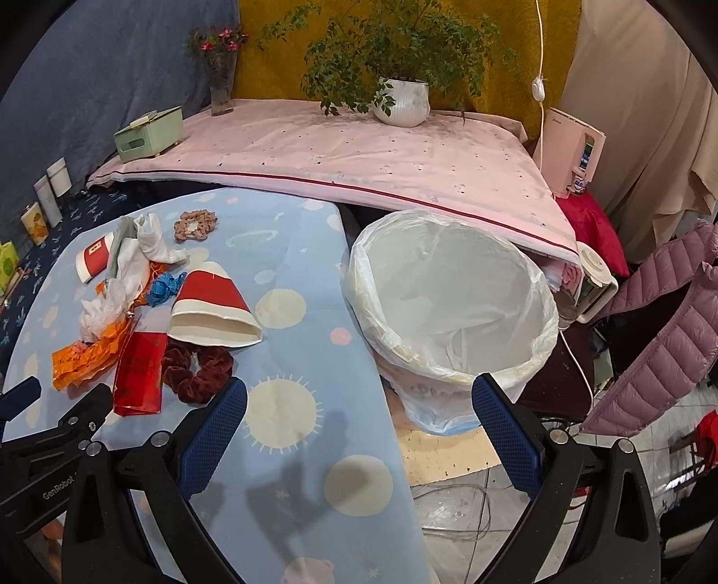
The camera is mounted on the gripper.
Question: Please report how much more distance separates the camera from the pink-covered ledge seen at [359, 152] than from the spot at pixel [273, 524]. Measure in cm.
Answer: 33.6

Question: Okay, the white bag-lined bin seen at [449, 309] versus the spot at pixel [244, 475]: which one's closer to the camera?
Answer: spot at pixel [244, 475]

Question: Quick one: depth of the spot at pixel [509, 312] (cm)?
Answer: 36.1

